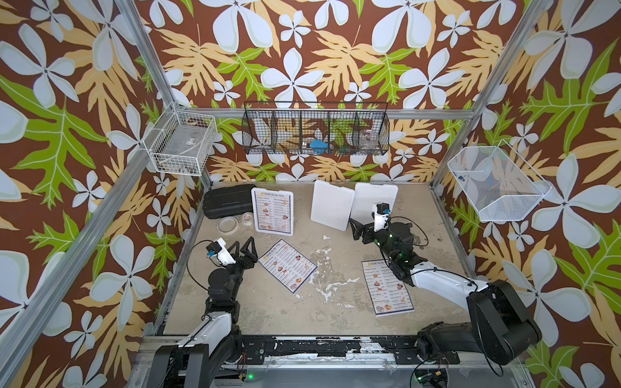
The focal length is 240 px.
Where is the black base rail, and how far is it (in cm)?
(251, 350), 75.1 cm
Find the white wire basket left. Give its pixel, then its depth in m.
(180, 142), 0.863 m
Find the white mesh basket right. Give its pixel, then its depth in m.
(498, 184), 0.841 m
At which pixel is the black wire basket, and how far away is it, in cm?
(284, 127), 101.1 cm
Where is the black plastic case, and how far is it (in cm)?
(219, 202), 106.8 cm
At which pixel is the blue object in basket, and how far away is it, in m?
(318, 146), 0.958 m
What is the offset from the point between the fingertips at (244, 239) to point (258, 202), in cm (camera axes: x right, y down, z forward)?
2.3, -13.1, 12.5
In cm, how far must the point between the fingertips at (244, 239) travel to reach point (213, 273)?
19.5
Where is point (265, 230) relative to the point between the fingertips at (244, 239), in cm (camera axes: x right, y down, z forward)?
3.7, -1.2, 20.0
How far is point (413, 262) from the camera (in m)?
0.661
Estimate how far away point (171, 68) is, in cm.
83.8
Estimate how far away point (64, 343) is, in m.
0.533
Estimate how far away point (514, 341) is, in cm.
42.4
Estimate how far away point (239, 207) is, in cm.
105.4
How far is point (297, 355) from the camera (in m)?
0.755
